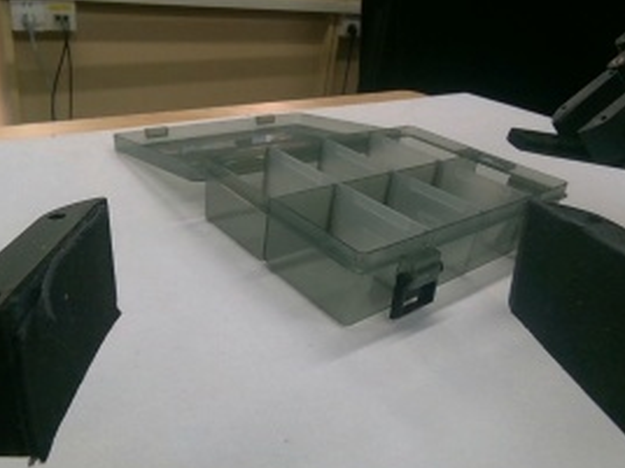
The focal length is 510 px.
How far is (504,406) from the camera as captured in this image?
0.212 meters

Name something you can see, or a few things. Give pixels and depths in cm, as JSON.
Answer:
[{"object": "box", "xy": [362, 213], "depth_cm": 27.8}]

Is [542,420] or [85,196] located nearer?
[542,420]

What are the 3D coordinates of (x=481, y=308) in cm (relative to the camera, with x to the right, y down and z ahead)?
(8.6, 3.8, 27.3)

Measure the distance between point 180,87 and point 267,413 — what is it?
164.5 cm

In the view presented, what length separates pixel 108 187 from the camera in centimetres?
34.0

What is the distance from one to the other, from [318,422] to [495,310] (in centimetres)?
12.9

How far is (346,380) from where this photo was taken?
21.0 cm

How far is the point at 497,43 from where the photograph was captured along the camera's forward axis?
1127mm

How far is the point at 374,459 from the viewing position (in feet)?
0.586

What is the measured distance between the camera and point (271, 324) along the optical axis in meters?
0.234

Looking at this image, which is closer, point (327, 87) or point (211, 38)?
point (211, 38)

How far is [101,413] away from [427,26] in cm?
127.9

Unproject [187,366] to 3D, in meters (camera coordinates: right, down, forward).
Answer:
(-0.051, 0.054, 0.202)

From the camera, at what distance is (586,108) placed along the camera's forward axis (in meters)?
0.270

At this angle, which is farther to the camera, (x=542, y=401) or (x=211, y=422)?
(x=542, y=401)

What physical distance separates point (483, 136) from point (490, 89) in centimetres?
64.5

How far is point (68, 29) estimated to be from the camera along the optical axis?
1384 millimetres
